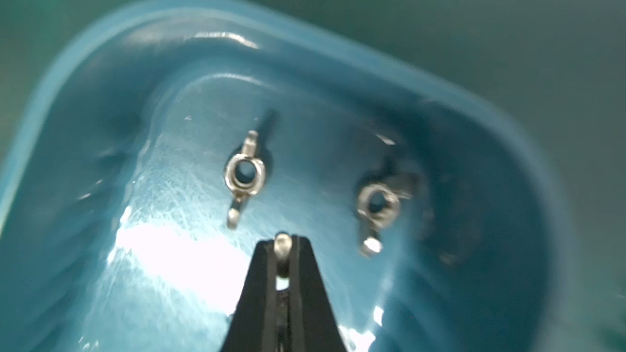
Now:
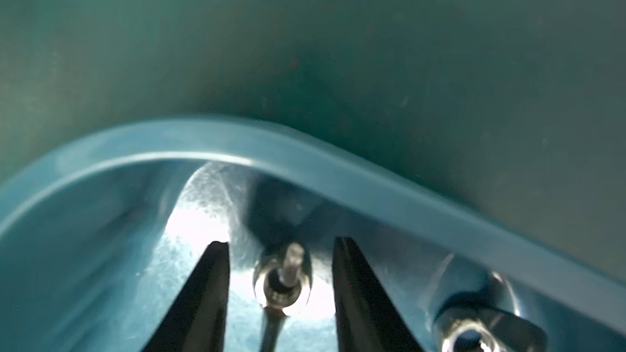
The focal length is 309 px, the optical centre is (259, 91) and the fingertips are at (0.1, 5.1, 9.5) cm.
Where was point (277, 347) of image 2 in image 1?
[242, 224]
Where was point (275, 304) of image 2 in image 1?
[240, 188]
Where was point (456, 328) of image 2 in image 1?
[367, 195]
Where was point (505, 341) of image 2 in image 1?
[396, 188]
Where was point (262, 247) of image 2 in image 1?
[230, 152]
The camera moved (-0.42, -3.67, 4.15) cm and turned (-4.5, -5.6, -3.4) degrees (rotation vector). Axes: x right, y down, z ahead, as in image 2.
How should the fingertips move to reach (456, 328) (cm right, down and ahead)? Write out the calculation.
In image 1: (367, 195)
Lens distortion: small
With the camera's turn undone = (367, 195) rotated by (4.5, 5.6, 3.4) degrees = (393, 179)
Parallax in y = 179 - 328 = -149 px
Pixels from centre = 179 - 91 = 88 px
Depth = (focal length · move down - pixels from centre · move ahead) / parallax = (309 · (-3.67) - 88 · 4.15) / (-149) = (-1134.03 - 365.2) / (-149) = -1499.23 / (-149) = 10.1 cm
Right of the camera ≈ 6.5 cm
Down from the camera ≈ 7.3 cm
Offset = (right, down, depth) - fingertips = (6.5, 7.3, 10.1) - (0.1, 5.1, 9.5) = (6.4, 2.2, 0.6) cm
If I closed now, would that point be between the fingertips? no
